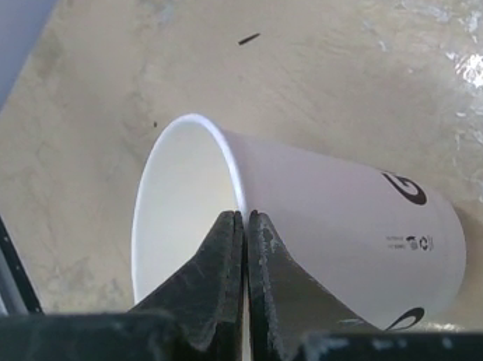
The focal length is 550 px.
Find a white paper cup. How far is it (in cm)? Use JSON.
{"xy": [370, 232], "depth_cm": 18.7}
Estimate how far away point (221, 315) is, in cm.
7.9
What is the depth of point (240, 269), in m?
0.104
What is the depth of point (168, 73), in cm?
40.1
